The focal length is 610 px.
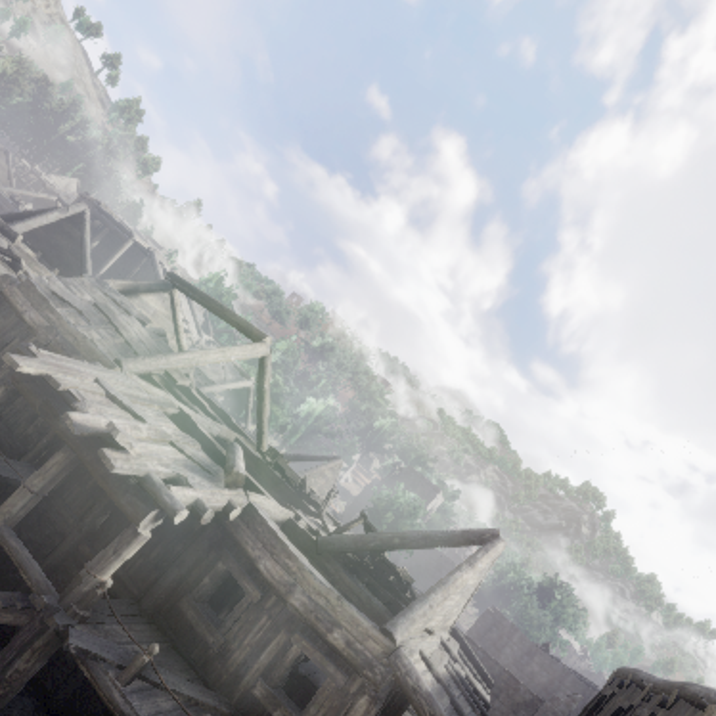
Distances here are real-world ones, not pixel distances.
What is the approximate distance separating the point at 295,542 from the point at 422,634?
12.7 feet

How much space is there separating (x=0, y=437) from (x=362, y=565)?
9.42m

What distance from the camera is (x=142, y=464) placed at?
1123 centimetres

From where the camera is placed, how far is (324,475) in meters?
40.4

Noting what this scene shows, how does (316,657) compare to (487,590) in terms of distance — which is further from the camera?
(487,590)

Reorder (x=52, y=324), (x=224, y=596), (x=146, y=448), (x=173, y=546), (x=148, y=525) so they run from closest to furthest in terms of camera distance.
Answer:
(x=148, y=525)
(x=146, y=448)
(x=173, y=546)
(x=224, y=596)
(x=52, y=324)

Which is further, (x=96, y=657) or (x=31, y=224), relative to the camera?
(x=31, y=224)

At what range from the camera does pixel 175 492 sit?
11.1 meters

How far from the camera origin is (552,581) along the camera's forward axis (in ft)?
232

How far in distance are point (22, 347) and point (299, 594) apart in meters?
7.57

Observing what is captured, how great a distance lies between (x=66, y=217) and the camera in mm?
31503

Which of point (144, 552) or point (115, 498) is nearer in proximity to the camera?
point (115, 498)

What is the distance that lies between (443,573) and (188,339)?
102 ft

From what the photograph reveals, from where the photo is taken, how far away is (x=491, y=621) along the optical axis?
46.9 m

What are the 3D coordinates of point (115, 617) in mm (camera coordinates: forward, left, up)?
(10446, 4194, -4561)

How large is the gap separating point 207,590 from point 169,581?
84 centimetres

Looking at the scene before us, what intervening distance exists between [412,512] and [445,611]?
34.7 m

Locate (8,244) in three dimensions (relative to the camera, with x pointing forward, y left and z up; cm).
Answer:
(2452, 1314, 411)

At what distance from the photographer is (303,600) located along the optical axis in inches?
463

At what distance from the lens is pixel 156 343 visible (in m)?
17.5

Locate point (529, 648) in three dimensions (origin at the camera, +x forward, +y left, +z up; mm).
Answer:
(46066, -13747, -23324)

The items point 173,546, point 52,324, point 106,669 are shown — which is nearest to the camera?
point 106,669

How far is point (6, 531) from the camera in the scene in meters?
11.5
